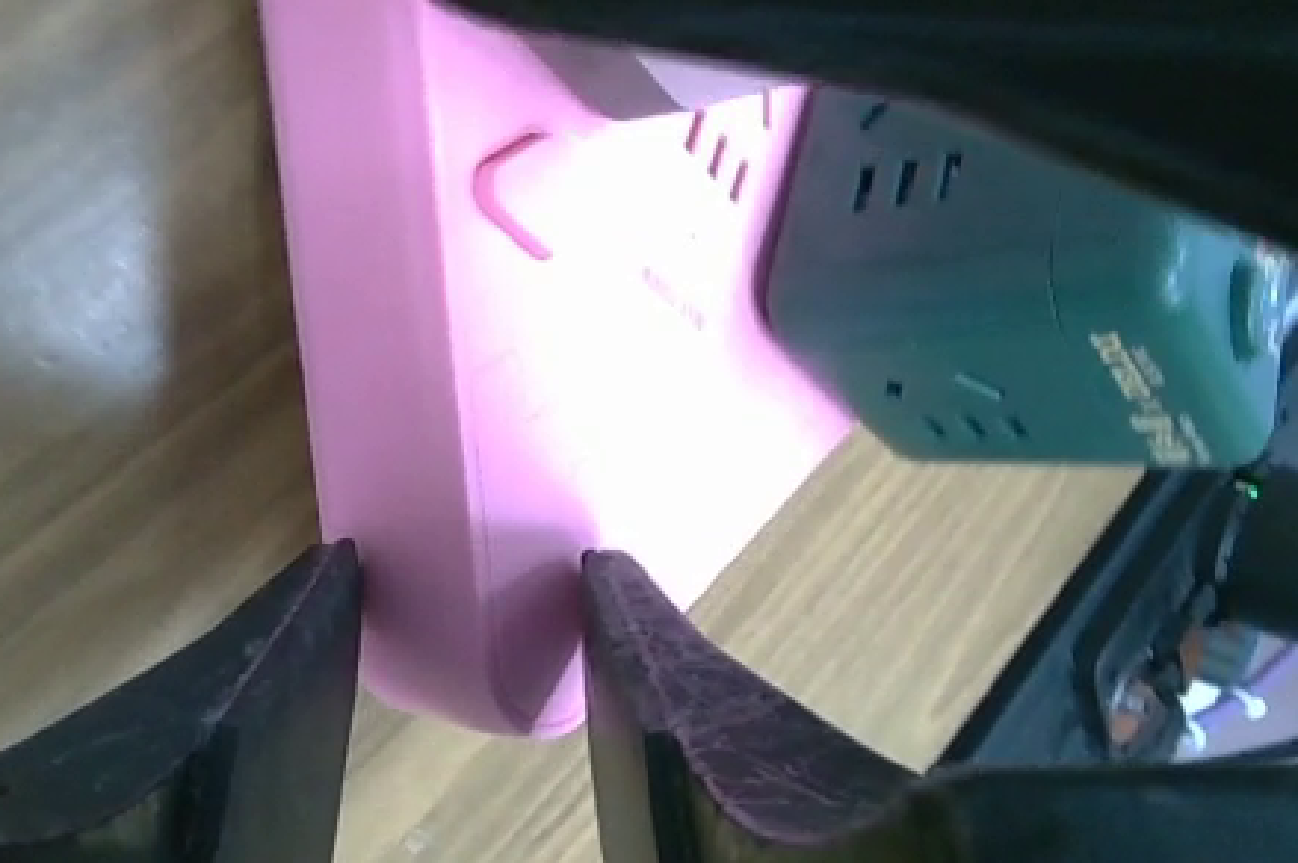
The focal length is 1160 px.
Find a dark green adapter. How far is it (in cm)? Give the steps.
Location: (983, 294)
Edges: (773, 247), (1275, 372)
Apparent size = √((1275 − 773)² + (372 − 247)²) = 517 px
Physical size ≈ 6.8 cm
Depth = focal length × physical size ÷ apparent size = 1160 × 6.8 ÷ 517 = 15.3 cm
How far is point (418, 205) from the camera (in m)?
0.127
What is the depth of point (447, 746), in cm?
20.7
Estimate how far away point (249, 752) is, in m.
0.092
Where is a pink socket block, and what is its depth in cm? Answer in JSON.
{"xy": [542, 367], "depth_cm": 13.9}
